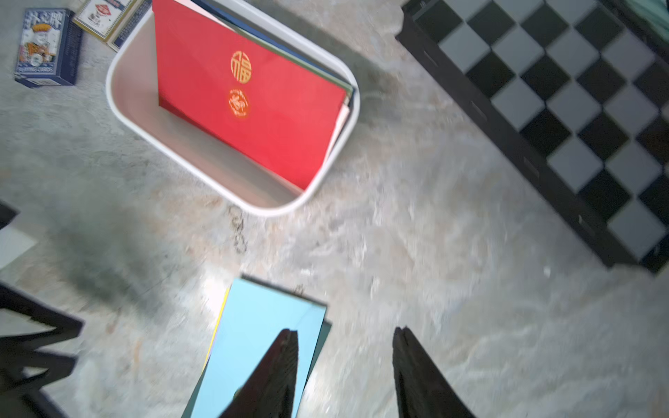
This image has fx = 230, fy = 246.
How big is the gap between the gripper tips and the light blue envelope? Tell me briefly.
About 207 mm straight-line.
